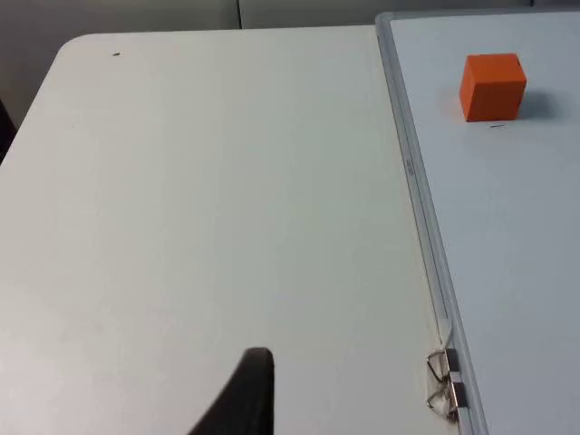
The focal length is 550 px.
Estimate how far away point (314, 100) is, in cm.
62.9
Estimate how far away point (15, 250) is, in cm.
50.1
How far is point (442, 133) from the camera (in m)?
0.57
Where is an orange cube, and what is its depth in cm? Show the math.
Position in the image: (491, 86)
Opposite edges: (491, 53), (494, 120)
Size in pixels = √((494 − 491)² + (120 − 53)²) = 67 px
True size ≈ 6.7 cm
Distance from the camera = focal length × true size ÷ size in pixels = 550 × 6.7 ÷ 67 = 55.0 cm
